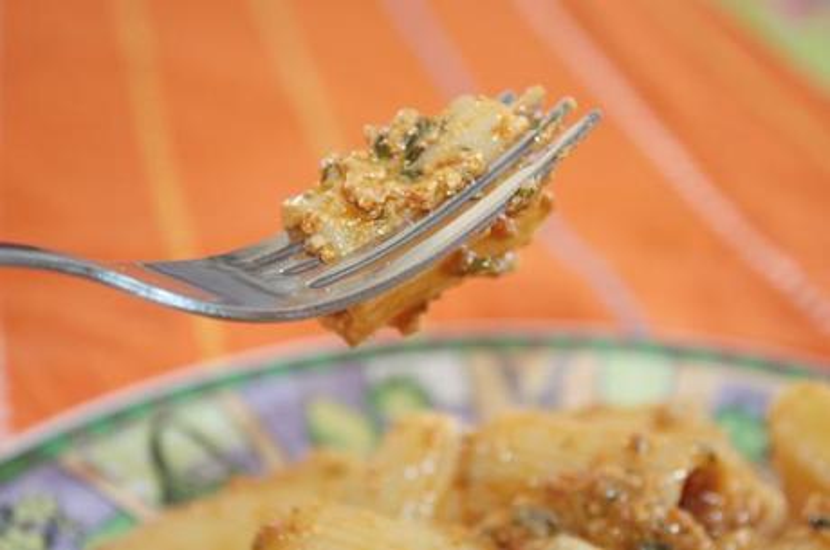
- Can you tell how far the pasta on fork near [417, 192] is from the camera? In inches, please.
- 10.6 inches, roughly.
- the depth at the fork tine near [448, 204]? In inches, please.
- The camera is 10.5 inches from the fork tine near [448, 204].
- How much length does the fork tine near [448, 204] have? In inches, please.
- 1.8 inches.
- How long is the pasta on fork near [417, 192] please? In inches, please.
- I'd say 1.9 inches.
